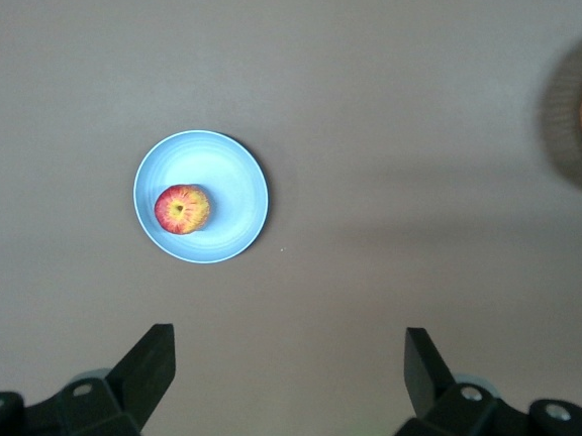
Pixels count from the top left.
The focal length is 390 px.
Query: Would the blue plate at (203, 157) slide through a gap that the red-and-yellow apple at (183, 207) only barely fits through?
A) no B) yes
Result: A)
Query: Stitching this image onto the right end of a panorama, would the red-and-yellow apple sit nearer the stitch line than the far edge?
A) yes B) no
Result: A)
Query: Of the two sideways gaps around the red-and-yellow apple, is the gap to the left border the larger one?
A) no B) yes
Result: A)
